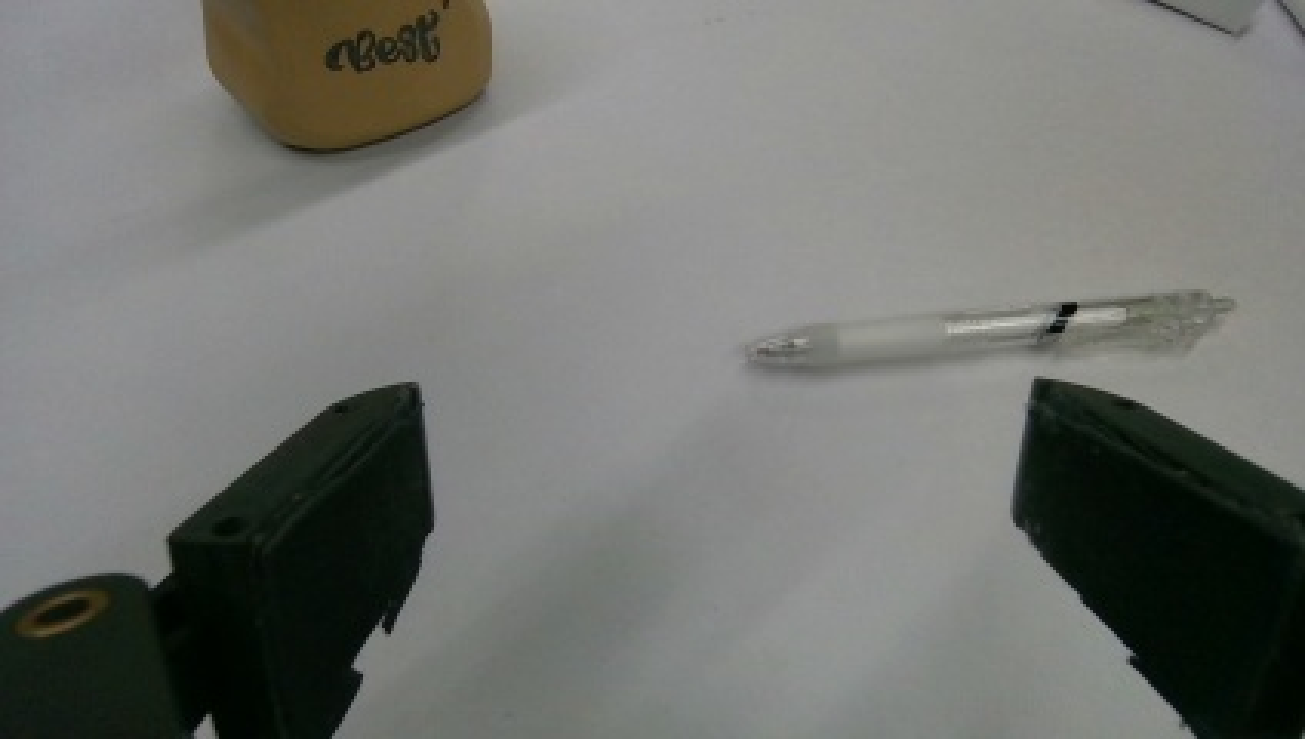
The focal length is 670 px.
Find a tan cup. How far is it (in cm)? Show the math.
Location: (346, 69)
Opposite edges: (216, 75), (487, 75)
Span in the image = 487 - 216 = 271 px
Actual span ≈ 7.9 cm
Distance from the camera = focal length * actual span / span in the image = 670 * 7.9 / 271 = 19.5 cm
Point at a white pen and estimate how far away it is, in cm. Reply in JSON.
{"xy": [1149, 321], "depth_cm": 20.1}
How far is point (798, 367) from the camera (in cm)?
18.3
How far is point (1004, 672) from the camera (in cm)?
14.4
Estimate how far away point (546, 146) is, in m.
0.22
